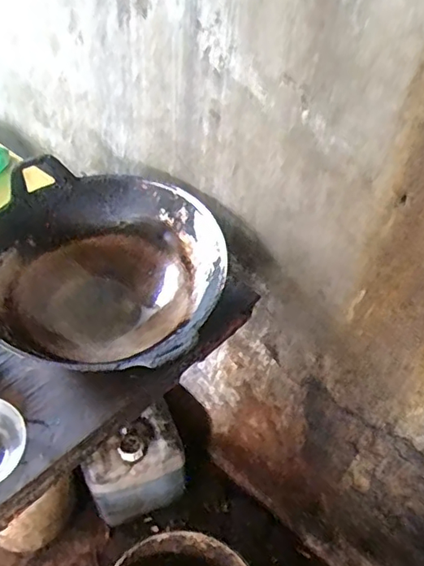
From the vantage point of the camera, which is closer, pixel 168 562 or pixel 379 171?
pixel 379 171

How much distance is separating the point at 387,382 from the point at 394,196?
32.0 centimetres

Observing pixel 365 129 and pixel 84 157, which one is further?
pixel 84 157

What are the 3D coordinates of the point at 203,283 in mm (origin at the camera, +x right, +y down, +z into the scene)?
(-15, 5, 936)

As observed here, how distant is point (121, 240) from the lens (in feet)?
3.437

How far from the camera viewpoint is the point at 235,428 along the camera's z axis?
1342 mm

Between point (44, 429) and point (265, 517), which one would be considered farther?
point (265, 517)

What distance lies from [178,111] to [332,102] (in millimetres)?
310

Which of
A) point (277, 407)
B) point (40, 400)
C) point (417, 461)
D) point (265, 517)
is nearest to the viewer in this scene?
point (40, 400)

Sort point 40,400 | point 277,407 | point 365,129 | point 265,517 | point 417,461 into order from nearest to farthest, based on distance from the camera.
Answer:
point 365,129 < point 40,400 < point 417,461 < point 277,407 < point 265,517

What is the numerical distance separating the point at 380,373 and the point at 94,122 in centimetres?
75.1

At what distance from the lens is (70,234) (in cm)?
103.9

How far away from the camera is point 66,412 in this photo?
0.830m

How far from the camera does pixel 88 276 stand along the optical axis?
1.043 m

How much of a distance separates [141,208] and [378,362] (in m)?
0.508

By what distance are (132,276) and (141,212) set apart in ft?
0.393

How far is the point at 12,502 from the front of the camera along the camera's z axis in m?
0.734

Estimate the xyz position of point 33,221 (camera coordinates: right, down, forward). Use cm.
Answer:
(-33.1, -11.0, 103.7)

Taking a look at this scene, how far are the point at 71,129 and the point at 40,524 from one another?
3.018 ft

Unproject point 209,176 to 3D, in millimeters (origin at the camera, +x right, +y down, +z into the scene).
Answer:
(-5, -178, 999)

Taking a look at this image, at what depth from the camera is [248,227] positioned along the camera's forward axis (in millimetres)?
999

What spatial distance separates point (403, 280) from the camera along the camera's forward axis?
808mm

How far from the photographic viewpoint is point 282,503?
1389 mm
